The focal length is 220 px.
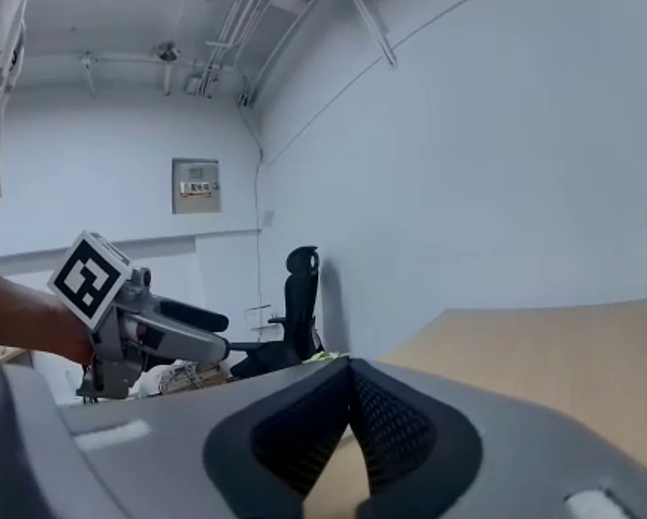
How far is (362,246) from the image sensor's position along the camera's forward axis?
127.2 centimetres

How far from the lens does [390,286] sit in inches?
45.06

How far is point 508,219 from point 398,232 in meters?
0.508

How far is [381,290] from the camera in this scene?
3.927 ft

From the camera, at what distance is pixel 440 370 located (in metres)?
0.438

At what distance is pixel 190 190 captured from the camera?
6.275ft

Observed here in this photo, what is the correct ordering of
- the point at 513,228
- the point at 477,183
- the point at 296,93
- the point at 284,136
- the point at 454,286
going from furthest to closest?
1. the point at 284,136
2. the point at 296,93
3. the point at 454,286
4. the point at 477,183
5. the point at 513,228

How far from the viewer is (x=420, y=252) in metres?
0.973

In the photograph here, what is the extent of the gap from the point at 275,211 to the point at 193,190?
2.606 ft

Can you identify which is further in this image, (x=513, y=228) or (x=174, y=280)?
(x=174, y=280)

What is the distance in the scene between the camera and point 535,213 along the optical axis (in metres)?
0.567

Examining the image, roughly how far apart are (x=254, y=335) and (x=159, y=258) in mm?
1128

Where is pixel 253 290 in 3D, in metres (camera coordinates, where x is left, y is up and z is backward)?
(0.680, -0.303, -2.162)

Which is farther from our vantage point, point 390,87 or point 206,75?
point 206,75

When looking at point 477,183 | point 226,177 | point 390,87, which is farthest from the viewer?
point 226,177

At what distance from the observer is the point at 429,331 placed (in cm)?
67.7

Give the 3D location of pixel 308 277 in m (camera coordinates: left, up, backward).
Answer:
(0.091, -0.108, -1.369)

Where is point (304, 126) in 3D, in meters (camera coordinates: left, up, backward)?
(0.165, 1.008, -1.576)

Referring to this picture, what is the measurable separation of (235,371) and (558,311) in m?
1.645

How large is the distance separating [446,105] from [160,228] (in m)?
2.200

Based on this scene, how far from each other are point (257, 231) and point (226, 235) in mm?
311

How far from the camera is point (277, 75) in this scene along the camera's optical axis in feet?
5.926
